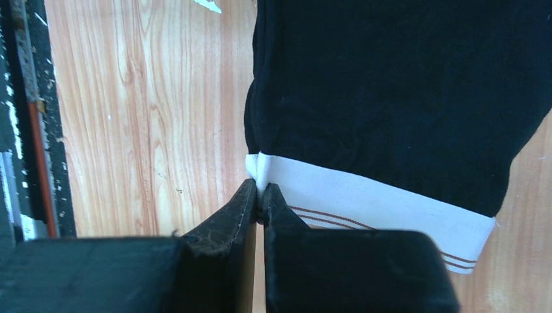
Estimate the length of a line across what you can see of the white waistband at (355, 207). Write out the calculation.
Physical size ≈ 14.5 cm
Endpoints: (248, 173), (482, 247)
Apparent size = √((482 - 248)² + (247 - 173)²) = 245 px
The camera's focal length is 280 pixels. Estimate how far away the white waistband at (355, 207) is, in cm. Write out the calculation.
Depth = focal length × physical size / apparent size = 280 × 14.5 / 245 = 16.6 cm
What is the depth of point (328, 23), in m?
0.16
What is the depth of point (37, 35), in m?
0.20
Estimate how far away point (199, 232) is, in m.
0.08
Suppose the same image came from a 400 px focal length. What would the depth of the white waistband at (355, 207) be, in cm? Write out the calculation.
Depth = focal length × physical size / apparent size = 400 × 14.5 / 245 = 23.7 cm
